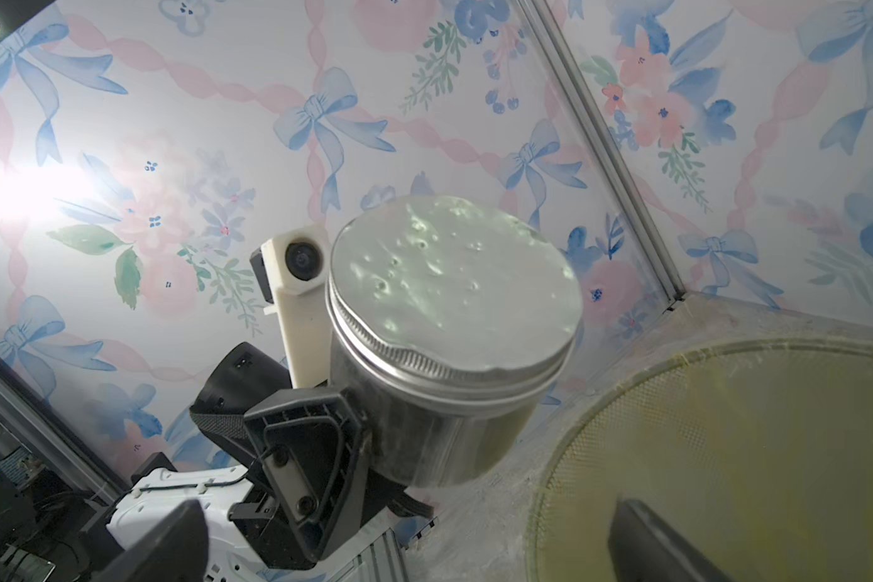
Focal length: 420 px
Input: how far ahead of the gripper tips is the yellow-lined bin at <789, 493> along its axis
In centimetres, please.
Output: 15.0 cm
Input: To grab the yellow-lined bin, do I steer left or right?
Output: Right
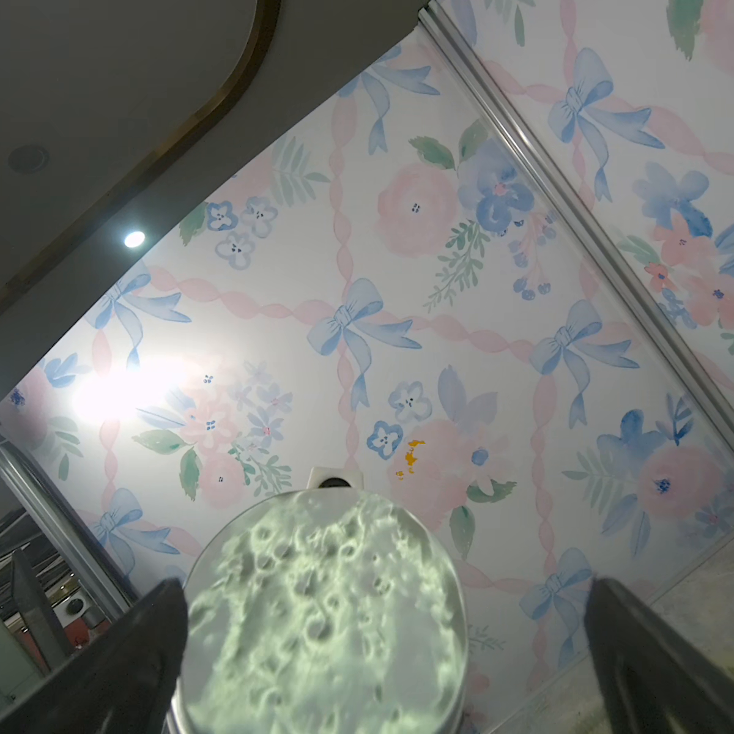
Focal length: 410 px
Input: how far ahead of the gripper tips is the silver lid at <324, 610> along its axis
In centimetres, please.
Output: 0.7 cm
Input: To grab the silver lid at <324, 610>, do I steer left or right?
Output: Left
